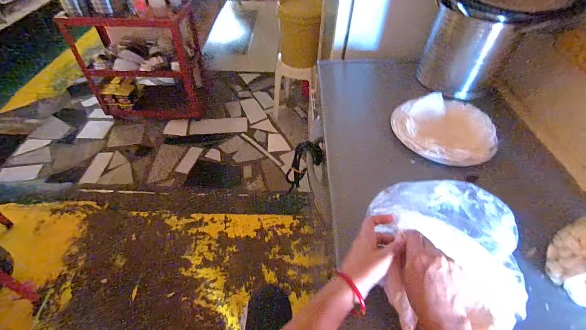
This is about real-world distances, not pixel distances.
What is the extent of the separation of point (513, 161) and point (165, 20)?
1827mm

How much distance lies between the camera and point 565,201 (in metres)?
0.697

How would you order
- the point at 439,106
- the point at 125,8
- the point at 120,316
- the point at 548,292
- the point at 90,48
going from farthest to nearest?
1. the point at 90,48
2. the point at 125,8
3. the point at 120,316
4. the point at 439,106
5. the point at 548,292

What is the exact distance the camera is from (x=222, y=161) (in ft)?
5.909

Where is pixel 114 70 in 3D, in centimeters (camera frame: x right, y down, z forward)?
(-117.0, -61.5, 188.6)

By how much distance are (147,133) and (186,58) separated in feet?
1.886

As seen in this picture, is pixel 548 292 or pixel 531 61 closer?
pixel 548 292

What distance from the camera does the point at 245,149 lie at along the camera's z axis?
1.870 m

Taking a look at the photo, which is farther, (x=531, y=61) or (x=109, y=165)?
(x=109, y=165)

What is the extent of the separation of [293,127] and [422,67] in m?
1.284

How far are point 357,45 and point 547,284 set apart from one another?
878 millimetres

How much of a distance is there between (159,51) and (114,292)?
1384 mm

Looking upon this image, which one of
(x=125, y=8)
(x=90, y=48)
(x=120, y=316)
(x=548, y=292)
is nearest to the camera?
(x=548, y=292)

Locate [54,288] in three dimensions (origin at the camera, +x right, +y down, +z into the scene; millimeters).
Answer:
(-1009, 524, 1215)

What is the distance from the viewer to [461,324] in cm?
34.8

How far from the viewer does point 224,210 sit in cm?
156.7

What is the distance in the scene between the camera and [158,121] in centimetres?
207.4

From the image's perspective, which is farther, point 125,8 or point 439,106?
point 125,8

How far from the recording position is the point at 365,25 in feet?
3.315

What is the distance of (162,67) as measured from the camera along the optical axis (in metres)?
1.886

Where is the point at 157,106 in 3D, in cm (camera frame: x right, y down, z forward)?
(-98.3, -42.3, 209.0)

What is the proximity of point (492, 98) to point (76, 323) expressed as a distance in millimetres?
1691

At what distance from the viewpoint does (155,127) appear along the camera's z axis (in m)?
2.025
